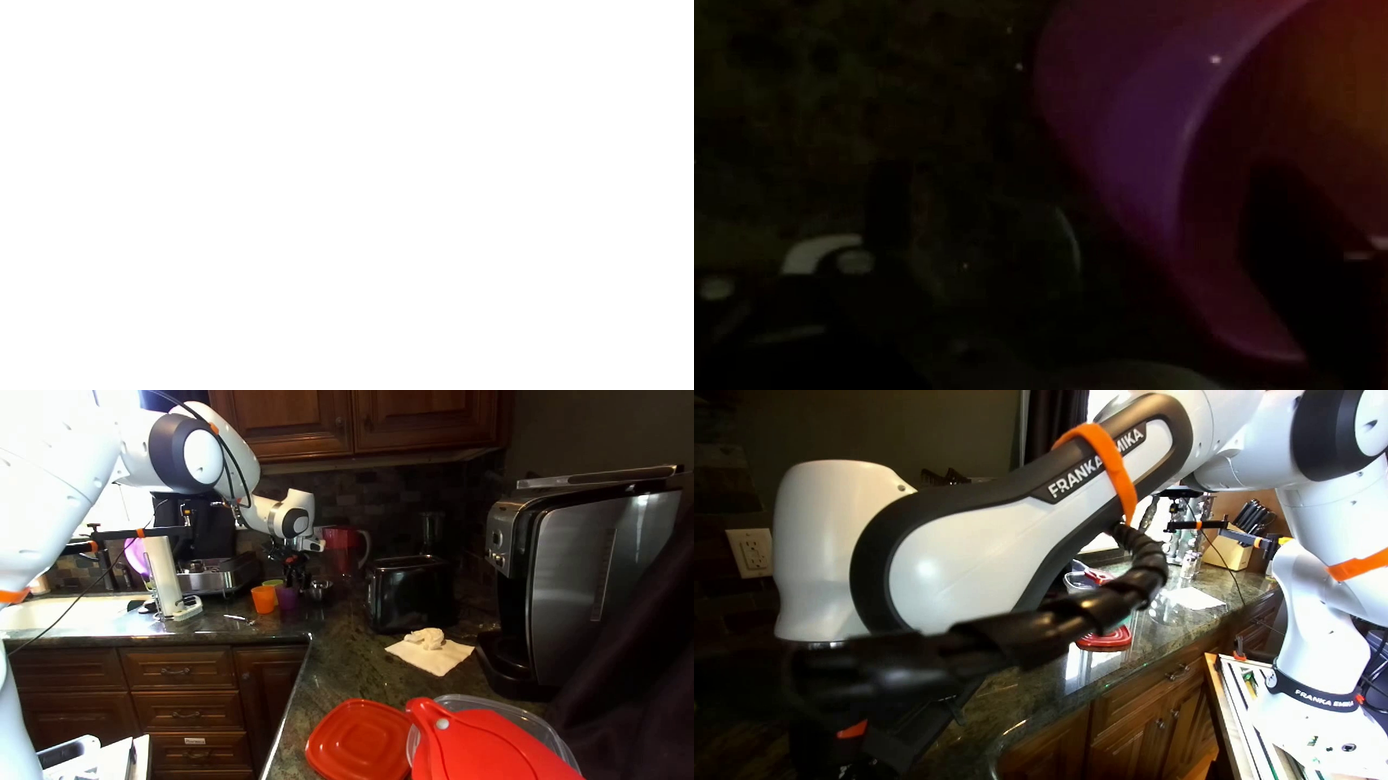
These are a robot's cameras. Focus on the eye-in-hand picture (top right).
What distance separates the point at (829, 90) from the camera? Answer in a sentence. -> The range from the camera to the point at (829, 90) is 20cm.
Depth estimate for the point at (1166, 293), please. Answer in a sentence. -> Along the camera's viewing axis, the point at (1166, 293) is 27cm out.
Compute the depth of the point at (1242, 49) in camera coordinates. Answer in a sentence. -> The camera is separated from the point at (1242, 49) by 14cm.
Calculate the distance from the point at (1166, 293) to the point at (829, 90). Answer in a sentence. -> The direct distance between the point at (1166, 293) and the point at (829, 90) works out to 12cm.
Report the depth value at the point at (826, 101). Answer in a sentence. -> Relative to the camera, the point at (826, 101) sits at a depth of 20cm.
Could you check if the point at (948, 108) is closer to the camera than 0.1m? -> No.
